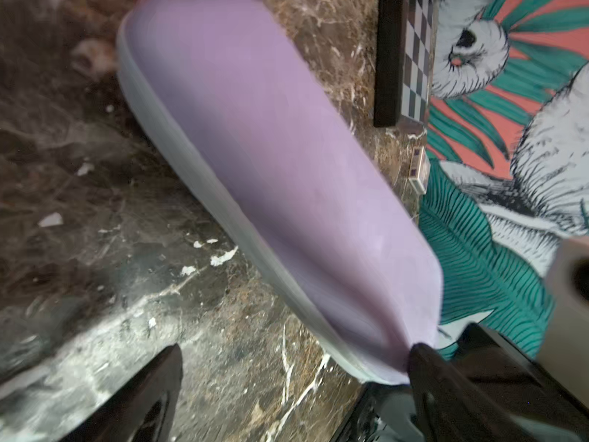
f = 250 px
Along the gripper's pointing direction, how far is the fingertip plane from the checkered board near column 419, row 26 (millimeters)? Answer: 346 mm
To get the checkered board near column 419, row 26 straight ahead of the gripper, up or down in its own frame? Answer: up
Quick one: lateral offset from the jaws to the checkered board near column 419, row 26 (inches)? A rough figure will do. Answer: right 7 in
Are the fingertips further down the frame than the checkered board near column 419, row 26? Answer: yes
